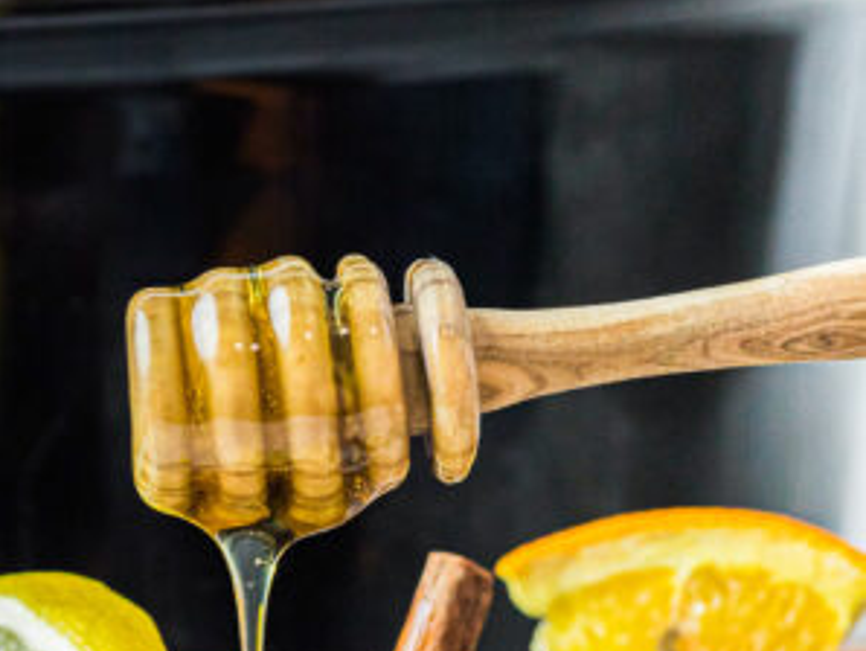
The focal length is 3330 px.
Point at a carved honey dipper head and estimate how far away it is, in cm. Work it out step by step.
Pixel: (294, 390)
Opposite edges: (135, 419), (472, 358)
Size in pixels = √((472 - 135)² + (419 - 358)²) = 342 px
True size ≈ 4.0 cm
Depth = focal length × true size / size in pixels = 3330 × 4.0 / 342 = 38.9 cm
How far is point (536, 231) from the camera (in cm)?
51.3
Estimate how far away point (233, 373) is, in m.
0.388
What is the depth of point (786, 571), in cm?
47.3
